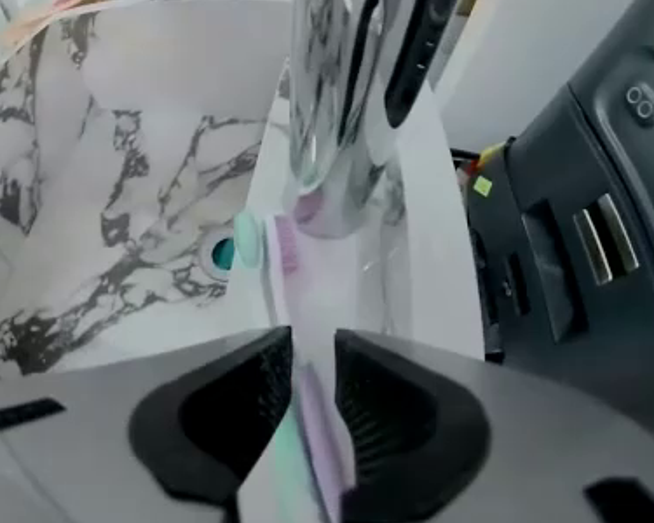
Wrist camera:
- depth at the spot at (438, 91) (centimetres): 53
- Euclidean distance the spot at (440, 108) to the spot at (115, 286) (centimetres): 71
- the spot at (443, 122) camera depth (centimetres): 57
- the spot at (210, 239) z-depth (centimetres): 27
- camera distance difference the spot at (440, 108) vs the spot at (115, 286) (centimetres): 30
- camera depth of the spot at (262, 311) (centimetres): 13
